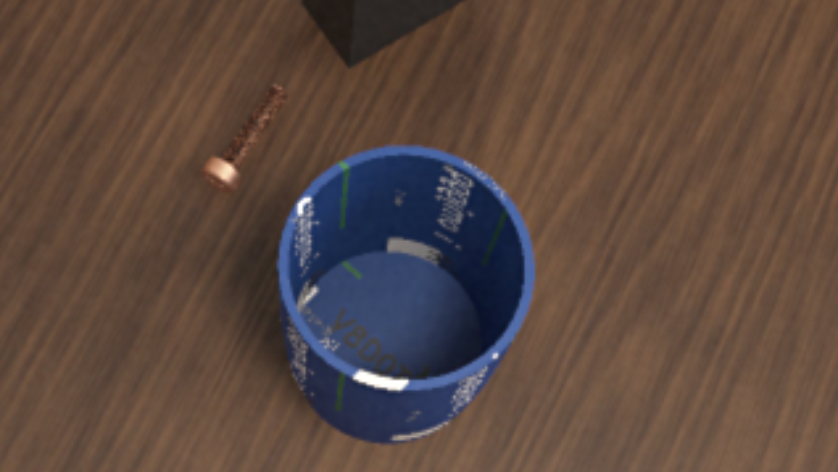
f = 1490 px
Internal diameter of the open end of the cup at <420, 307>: 1.9 inches
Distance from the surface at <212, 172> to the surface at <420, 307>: 2.4 inches
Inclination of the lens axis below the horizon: 70°
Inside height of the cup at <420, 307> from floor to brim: 2.2 inches
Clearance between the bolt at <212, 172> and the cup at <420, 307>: 1.2 inches
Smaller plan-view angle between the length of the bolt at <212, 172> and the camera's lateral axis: 59°
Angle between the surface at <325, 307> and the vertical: 90°
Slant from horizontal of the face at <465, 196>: 90°
